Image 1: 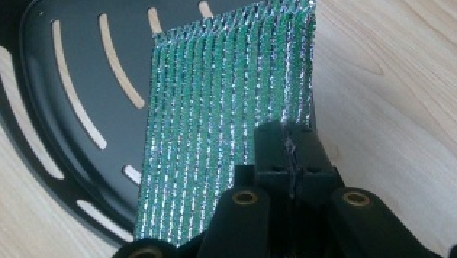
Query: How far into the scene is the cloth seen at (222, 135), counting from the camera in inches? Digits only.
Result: 5
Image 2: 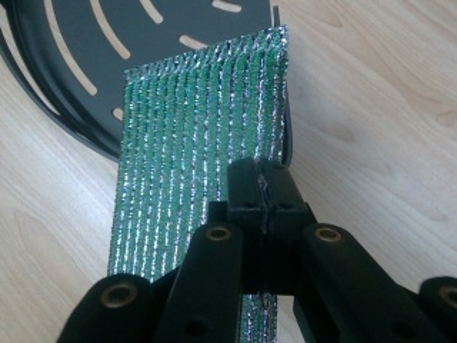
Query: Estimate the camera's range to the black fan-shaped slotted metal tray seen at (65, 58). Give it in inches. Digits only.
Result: 10
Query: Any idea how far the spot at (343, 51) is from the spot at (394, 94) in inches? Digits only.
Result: 2
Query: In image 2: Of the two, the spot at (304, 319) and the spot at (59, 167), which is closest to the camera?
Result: spot at (304, 319)
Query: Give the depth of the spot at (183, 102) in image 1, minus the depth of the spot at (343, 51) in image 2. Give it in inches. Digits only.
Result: -3
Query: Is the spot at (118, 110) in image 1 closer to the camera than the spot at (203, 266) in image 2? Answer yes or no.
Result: no
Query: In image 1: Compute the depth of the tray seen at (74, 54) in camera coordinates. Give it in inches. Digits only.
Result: 10
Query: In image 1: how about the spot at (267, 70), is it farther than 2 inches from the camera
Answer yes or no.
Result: yes
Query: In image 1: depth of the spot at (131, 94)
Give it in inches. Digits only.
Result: 9
